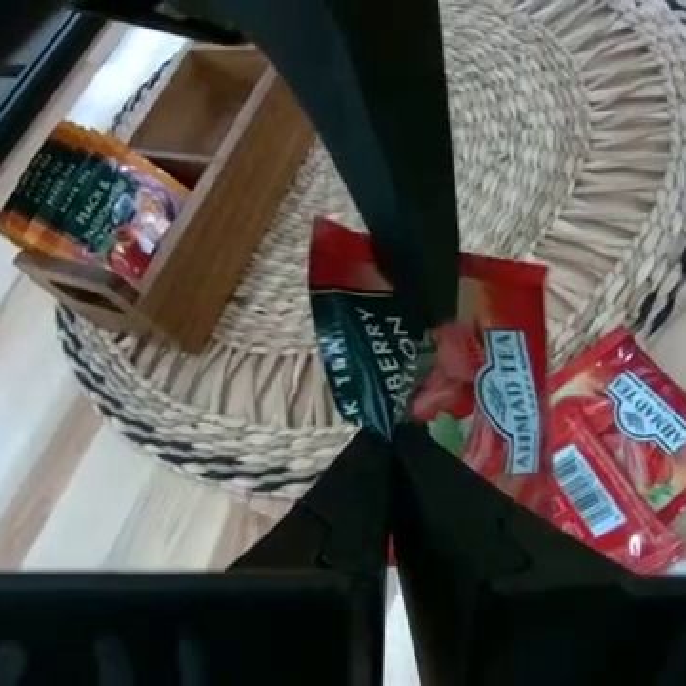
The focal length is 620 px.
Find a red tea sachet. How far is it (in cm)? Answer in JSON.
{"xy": [677, 446], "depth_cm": 21.0}
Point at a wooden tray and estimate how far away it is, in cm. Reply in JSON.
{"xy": [231, 141], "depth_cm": 30.1}
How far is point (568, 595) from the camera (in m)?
0.04
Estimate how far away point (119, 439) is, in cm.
30.8
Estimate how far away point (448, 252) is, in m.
0.12
